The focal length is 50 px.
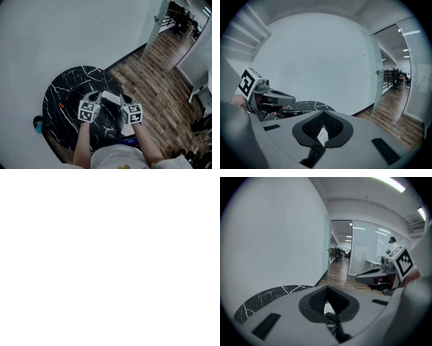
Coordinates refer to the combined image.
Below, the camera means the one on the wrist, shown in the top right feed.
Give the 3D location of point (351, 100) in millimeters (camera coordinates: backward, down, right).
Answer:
(-863, 285, 487)

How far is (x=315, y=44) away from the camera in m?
0.575

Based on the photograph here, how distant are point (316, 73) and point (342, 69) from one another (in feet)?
1.266

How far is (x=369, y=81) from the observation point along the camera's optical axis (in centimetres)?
91.3

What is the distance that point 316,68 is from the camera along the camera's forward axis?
2.077 ft

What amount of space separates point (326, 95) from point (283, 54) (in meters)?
0.843

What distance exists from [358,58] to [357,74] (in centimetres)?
32.7

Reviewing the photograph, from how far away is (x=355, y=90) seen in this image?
0.851 metres

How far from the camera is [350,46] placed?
69.5 cm

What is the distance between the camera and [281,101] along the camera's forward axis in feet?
0.351

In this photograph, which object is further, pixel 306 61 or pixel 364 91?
pixel 364 91

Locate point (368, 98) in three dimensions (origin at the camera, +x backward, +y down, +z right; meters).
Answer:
(-1.007, 0.336, 1.070)

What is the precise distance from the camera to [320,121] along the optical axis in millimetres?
85

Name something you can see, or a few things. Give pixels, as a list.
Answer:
- strip [322, 134]

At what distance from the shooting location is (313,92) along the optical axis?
0.672 meters

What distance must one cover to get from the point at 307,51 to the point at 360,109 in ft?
5.107

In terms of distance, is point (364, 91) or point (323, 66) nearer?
point (323, 66)
